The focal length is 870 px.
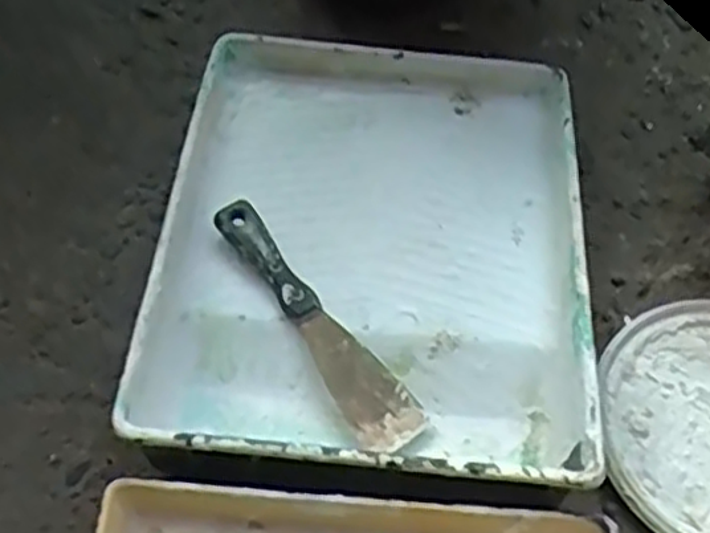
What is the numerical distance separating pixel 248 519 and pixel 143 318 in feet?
0.449

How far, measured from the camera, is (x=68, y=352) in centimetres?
61.7

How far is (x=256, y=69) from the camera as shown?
0.705 m

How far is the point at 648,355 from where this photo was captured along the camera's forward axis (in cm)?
61.1

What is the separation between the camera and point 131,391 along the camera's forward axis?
51.8cm

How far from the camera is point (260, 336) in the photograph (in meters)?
0.600

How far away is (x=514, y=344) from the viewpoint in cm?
59.2

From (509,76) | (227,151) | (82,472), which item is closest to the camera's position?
(82,472)

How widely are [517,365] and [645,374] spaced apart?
0.091m

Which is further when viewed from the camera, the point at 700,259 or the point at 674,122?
the point at 674,122

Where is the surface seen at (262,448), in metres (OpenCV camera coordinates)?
(-0.052, 0.103, 0.488)

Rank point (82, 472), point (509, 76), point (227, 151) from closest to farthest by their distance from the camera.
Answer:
point (82, 472) → point (227, 151) → point (509, 76)

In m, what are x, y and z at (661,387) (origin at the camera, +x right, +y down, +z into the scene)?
(0.208, 0.082, 0.603)

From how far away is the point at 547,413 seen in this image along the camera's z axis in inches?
23.11

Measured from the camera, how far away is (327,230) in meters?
0.640

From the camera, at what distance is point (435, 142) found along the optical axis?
0.695 meters

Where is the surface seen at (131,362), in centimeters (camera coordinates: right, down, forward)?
(-13.5, 5.8, 51.8)

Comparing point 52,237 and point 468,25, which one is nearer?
point 52,237

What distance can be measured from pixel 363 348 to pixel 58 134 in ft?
1.081

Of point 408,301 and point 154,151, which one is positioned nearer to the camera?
point 408,301

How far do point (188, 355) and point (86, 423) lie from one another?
83 mm

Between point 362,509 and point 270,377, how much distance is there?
134mm

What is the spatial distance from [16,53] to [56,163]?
0.332 feet
